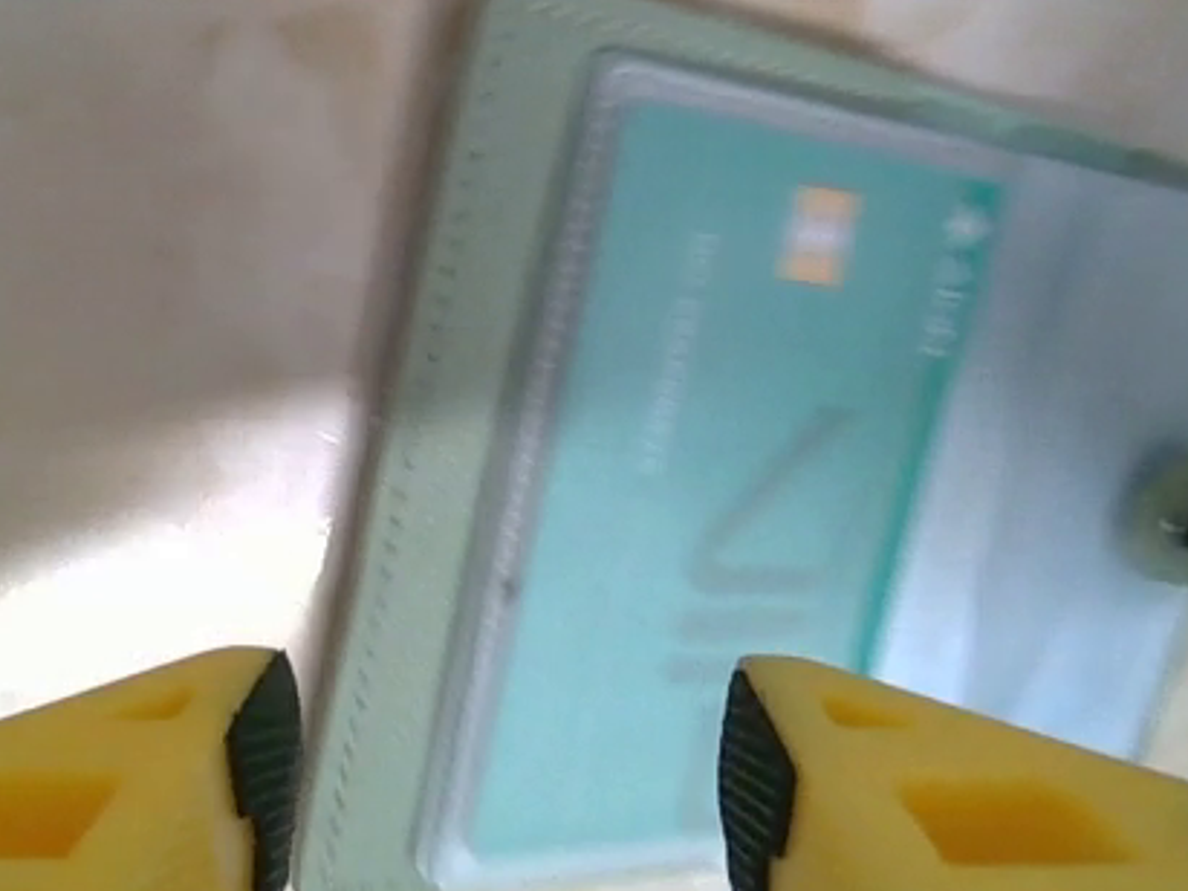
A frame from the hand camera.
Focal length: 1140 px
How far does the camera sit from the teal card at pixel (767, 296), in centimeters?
12.6 cm
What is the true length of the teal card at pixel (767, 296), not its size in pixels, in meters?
0.088 m
